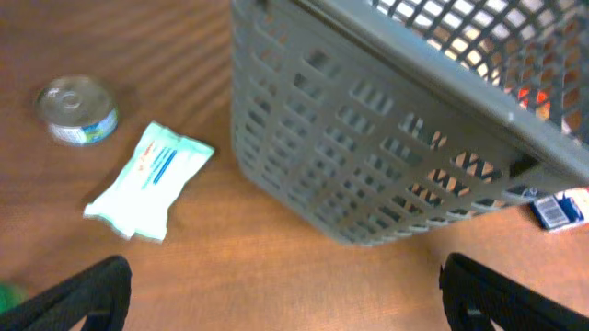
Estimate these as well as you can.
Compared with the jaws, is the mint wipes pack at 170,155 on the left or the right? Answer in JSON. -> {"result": "left"}
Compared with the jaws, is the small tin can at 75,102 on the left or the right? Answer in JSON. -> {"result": "left"}
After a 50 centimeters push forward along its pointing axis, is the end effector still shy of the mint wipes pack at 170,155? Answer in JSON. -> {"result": false}
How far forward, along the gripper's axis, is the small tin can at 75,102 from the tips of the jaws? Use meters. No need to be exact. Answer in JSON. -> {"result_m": 0.26}
